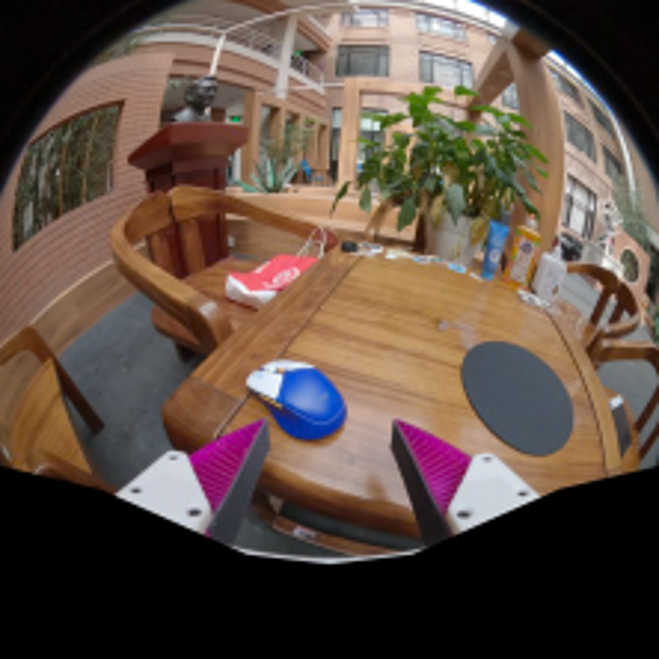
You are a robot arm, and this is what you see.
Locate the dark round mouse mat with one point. x=517, y=396
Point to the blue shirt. No blue shirt in view
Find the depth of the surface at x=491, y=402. 262 millimetres
